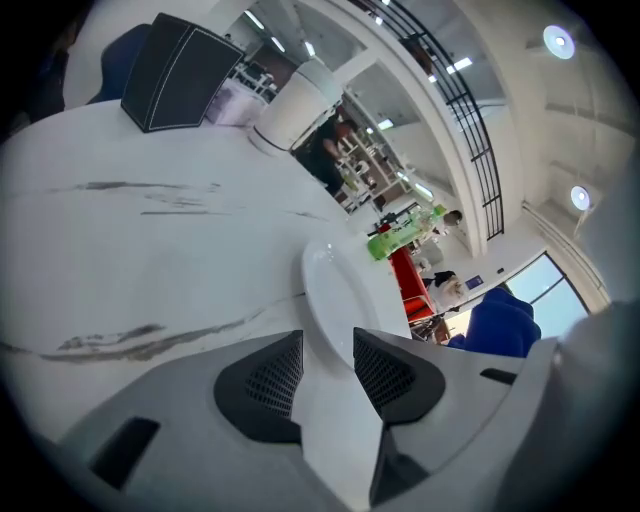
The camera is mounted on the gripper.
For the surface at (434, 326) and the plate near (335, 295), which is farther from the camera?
the surface at (434, 326)
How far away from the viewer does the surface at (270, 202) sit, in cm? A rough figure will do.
about 18 centimeters
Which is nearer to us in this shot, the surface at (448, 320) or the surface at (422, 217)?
the surface at (422, 217)
